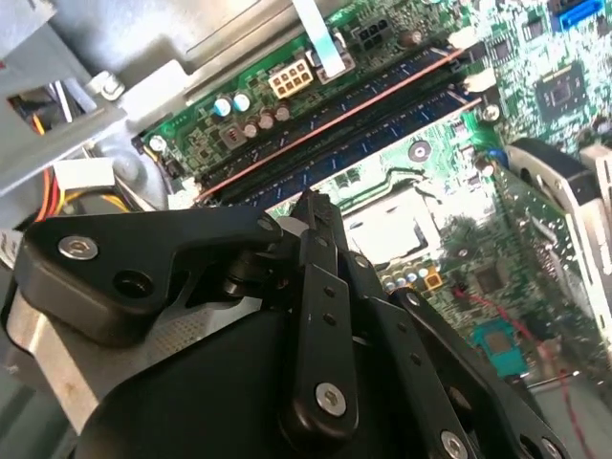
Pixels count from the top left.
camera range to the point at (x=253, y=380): 2.6 inches
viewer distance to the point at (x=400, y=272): 9.4 inches
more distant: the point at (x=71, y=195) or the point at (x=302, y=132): The point at (x=71, y=195)
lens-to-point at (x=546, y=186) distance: 6.2 inches
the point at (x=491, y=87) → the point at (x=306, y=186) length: 3.7 inches
